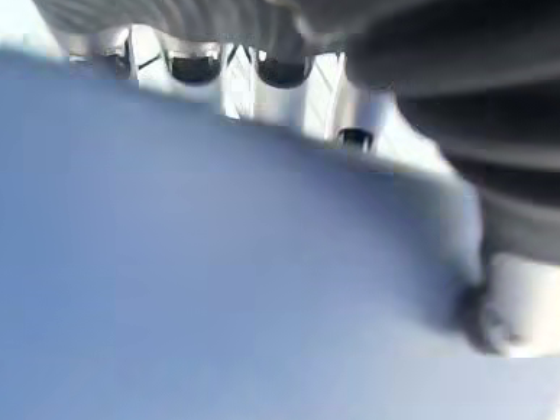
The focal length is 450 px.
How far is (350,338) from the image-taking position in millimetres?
86

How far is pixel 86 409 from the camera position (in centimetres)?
6.9

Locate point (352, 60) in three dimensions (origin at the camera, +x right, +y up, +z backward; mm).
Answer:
(10, 21, -69)

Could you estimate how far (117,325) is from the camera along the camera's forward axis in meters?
0.074

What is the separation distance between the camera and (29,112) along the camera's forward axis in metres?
0.080

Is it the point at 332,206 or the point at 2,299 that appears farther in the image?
the point at 332,206

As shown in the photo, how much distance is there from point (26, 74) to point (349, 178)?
0.064 metres

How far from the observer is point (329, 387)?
0.083 meters

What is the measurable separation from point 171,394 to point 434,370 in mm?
51

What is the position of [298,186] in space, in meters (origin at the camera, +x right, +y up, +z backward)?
(0.003, 0.004, -0.090)

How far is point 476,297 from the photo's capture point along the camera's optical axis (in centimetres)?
9.4

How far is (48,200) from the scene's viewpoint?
76 millimetres

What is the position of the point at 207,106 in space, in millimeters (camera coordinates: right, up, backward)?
(-16, 22, -98)

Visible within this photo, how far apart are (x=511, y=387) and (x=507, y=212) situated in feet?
0.147

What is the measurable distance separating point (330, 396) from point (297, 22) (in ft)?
0.215

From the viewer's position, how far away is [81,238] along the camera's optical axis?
2.99 inches

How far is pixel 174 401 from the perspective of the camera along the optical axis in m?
0.074

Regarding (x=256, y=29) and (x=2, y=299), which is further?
(x=256, y=29)

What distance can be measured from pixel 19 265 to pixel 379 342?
6.7cm

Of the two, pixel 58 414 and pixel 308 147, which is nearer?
pixel 58 414
